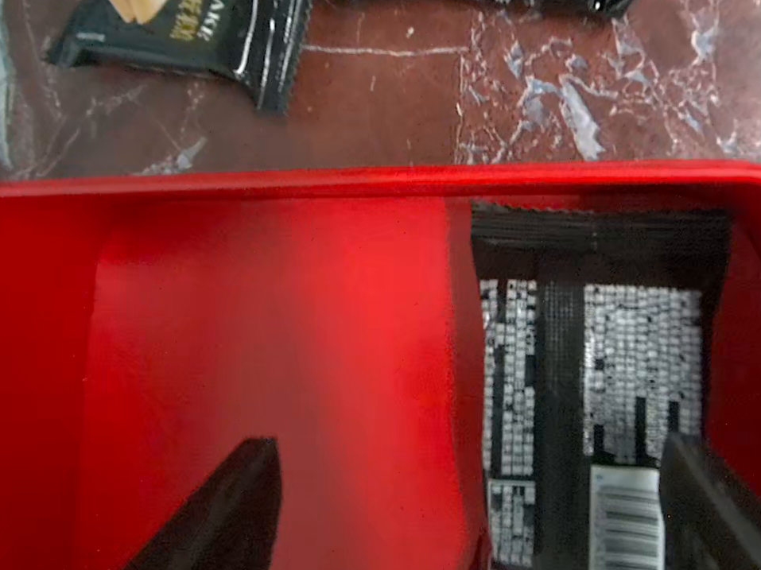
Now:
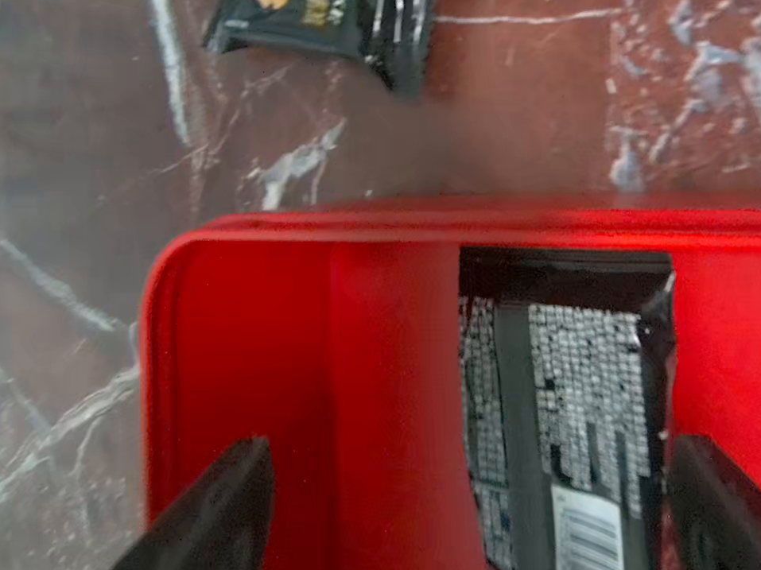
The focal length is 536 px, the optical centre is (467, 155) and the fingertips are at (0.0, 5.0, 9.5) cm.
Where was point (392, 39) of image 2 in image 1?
[262, 59]
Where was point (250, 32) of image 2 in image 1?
[107, 45]
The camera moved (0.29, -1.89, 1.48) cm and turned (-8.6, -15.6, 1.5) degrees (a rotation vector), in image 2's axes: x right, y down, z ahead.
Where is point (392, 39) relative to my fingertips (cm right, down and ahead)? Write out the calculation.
In image 1: (262, 59)
Lens distortion: small
Corrected for the turn = (262, 59) rotated by (8.6, 15.6, -1.5) degrees = (409, -15)
Disparity in y = -15 - 39 = -54 px
Pixels from centre = -15 - 155 = -170 px
Depth = (focal length * move down - pixels from centre * move ahead) / disparity = (536 * (-1.89) - (-170) * 1.48) / (-54) = (-1013.04 - (-251.6)) / (-54) = -761.44 / (-54) = 14.1 cm
Right of the camera ≈ -2.0 cm
Down from the camera ≈ -2.8 cm
Offset = (right, down, depth) - fingertips = (-2.0, -2.8, 14.1) - (0.0, 5.0, 9.5) = (-2.0, -7.8, 4.6) cm
Between the fingers? no
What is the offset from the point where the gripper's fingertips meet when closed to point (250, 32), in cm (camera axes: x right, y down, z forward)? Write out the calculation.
In image 1: (107, 45)
Lens distortion: small
Corrected for the turn = (107, 45) rotated by (8.6, 15.6, -1.5) degrees = (277, -15)
Disparity in y = -15 - 32 = -47 px
Pixels from centre = -15 - 155 = -170 px
Depth = (focal length * move down - pixels from centre * move ahead) / disparity = (536 * (-1.89) - (-170) * 1.48) / (-47) = (-1013.04 - (-251.6)) / (-47) = -761.44 / (-47) = 16.2 cm
Right of the camera ≈ -6.5 cm
Down from the camera ≈ -3.5 cm
Offset = (right, down, depth) - fingertips = (-6.5, -3.5, 16.2) - (0.0, 5.0, 9.5) = (-6.5, -8.5, 6.7) cm
Between the fingers? no
